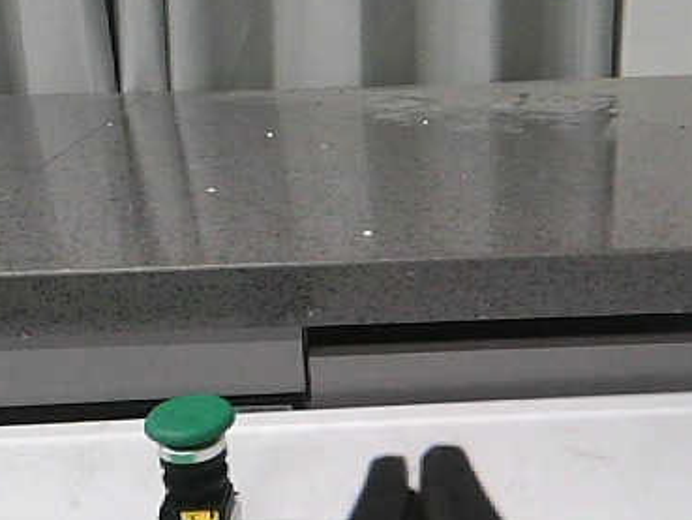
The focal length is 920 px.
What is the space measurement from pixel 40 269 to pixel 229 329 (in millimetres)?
110

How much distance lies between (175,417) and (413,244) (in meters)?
0.199

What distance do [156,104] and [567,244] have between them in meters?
0.619

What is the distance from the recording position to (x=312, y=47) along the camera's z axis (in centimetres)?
112.8

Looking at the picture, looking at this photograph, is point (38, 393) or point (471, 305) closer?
point (471, 305)

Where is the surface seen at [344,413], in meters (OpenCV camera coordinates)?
(-0.001, 0.093, 0.556)

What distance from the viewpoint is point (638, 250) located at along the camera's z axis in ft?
1.706

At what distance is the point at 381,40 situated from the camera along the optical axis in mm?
1112

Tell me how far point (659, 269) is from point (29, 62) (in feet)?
2.790

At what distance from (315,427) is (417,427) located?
0.196ft

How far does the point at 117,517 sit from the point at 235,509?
80 mm

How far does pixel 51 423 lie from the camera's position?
1.898 ft

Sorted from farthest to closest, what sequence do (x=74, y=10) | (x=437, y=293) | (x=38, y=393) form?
(x=74, y=10) → (x=38, y=393) → (x=437, y=293)

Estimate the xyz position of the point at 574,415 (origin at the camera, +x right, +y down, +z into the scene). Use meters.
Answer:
(0.135, 0.092, 0.538)

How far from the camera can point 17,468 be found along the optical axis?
20.62 inches

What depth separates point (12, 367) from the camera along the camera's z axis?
1.837 ft

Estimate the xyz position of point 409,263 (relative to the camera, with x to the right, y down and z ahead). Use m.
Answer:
(0.036, 0.002, 0.522)

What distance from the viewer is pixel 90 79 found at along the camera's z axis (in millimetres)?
1108

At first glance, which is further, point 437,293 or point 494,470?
point 437,293

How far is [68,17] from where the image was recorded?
1.085m

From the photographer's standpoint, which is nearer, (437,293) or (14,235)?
(437,293)

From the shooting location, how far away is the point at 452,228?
578 millimetres

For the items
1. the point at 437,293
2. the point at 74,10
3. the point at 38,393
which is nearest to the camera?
the point at 437,293
